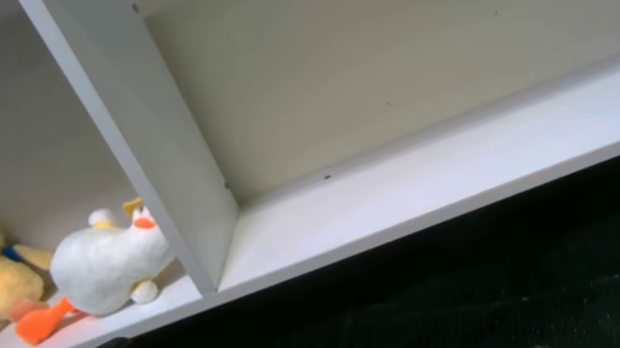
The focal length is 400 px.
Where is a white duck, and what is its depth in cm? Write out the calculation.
Pixel: (108, 257)
Opposite edges: (73, 234), (103, 314)
Apparent size = sqrt((103 - 73)**2 + (314 - 234)**2) = 85 px
Physical size ~ 7.5 cm
Depth = focal length * physical size / apparent size = 400 * 7.5 / 85 = 35.3 cm
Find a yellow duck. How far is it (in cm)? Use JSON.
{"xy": [3, 288], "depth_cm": 40.7}
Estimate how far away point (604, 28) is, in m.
0.43
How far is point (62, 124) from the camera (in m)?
0.41
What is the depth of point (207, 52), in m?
0.41
